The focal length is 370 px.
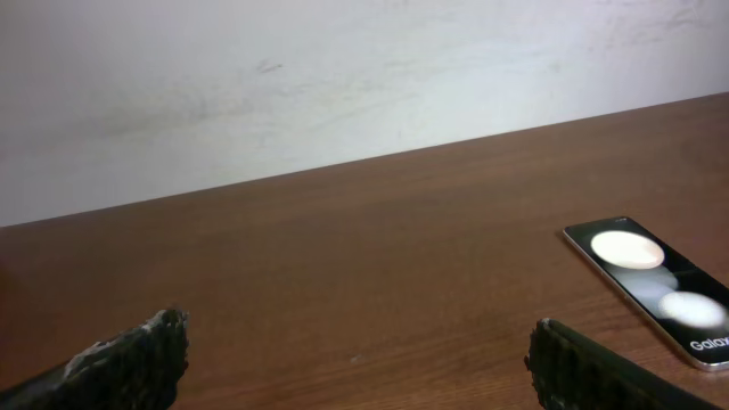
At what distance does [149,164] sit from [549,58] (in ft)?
2.176

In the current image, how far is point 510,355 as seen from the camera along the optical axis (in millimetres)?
275

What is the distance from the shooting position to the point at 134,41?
0.507 m

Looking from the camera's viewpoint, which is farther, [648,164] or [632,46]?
[632,46]

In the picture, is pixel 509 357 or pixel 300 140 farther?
pixel 300 140

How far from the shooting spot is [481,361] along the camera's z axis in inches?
10.83

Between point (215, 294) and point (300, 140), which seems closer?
point (215, 294)

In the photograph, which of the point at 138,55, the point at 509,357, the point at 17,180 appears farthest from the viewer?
the point at 17,180

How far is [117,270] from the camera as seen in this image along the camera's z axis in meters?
0.453

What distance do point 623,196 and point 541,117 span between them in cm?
25.1

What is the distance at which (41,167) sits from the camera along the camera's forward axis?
573 millimetres

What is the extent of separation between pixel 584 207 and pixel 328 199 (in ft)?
1.058

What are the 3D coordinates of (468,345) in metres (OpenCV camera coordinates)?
(0.081, 0.110, 0.288)

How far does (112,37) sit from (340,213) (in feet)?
1.297

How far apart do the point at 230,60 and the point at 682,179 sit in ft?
2.008

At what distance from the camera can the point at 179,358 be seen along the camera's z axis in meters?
0.094

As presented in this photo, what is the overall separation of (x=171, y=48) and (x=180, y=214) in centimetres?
23.9

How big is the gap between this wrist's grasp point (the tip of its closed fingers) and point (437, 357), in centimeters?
21.3

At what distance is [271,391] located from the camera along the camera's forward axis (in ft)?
0.917

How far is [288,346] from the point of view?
0.313 meters

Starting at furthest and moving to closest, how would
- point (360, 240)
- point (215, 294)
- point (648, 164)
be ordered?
point (648, 164) > point (360, 240) > point (215, 294)

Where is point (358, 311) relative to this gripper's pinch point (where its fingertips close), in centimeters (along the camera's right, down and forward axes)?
(-0.5, 6.3, 24.1)

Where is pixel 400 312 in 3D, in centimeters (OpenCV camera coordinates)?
(3.1, 9.5, 32.8)

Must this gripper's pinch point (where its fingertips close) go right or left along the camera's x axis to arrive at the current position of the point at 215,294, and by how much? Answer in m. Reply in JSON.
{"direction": "left", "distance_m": 0.156}

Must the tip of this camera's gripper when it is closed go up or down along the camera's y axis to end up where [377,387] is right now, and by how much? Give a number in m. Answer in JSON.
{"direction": "down", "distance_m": 0.100}

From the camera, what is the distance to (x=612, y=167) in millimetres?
487

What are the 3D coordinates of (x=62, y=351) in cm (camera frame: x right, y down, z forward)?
(-28.9, 13.9, 34.9)
